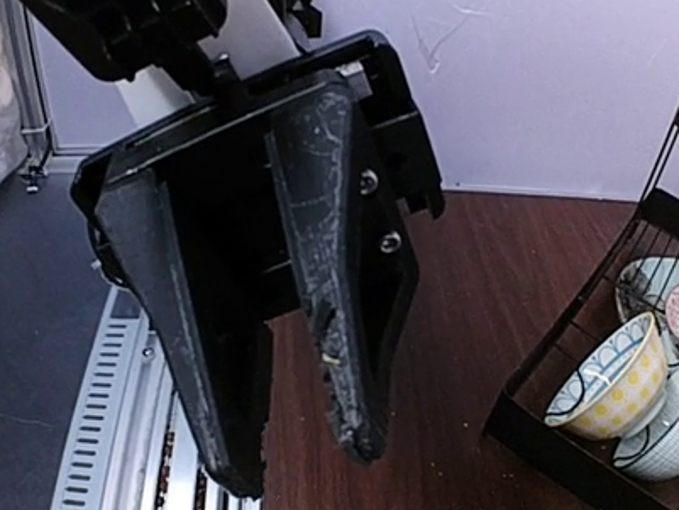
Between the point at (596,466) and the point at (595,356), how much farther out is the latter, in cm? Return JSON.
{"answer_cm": 12}
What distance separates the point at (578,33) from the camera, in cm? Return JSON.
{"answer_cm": 64}
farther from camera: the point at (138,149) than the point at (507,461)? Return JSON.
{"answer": false}
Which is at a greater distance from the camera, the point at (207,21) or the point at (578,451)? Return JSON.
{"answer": "point at (578,451)"}
